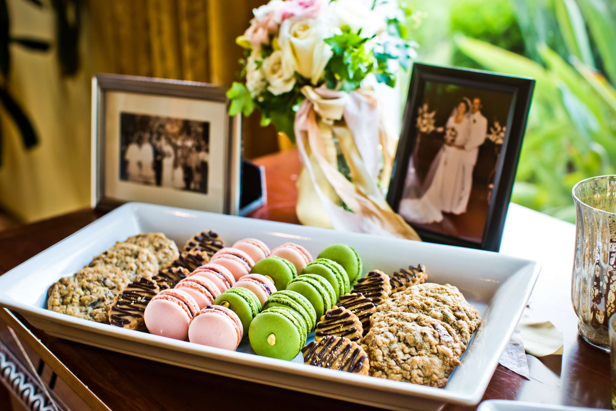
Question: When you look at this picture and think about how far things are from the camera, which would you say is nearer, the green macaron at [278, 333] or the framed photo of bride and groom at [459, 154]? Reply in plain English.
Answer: The green macaron.

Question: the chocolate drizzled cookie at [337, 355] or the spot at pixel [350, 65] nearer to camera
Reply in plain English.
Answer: The chocolate drizzled cookie at [337, 355], by the look of it.

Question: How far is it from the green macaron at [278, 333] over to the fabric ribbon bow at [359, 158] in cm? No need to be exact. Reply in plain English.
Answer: I get 26 centimetres.

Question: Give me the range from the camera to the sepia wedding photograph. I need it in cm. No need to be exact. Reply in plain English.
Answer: The camera is 86 centimetres from the sepia wedding photograph.

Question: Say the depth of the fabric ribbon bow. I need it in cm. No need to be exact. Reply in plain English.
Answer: I'd estimate 80 centimetres.

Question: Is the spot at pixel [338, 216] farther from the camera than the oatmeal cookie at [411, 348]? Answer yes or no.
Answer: yes

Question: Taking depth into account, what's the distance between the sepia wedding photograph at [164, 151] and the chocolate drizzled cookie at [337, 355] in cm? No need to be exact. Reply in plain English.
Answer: The distance is about 37 centimetres.

